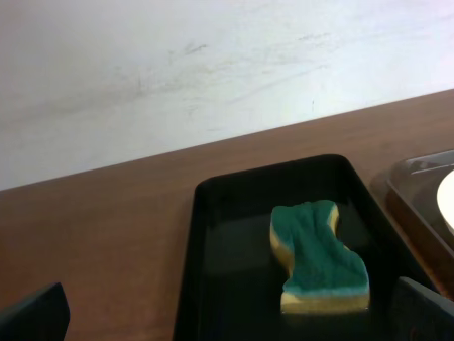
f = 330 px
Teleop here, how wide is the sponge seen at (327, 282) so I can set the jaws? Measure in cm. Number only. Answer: 6.6
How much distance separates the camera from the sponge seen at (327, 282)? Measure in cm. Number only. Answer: 26.1
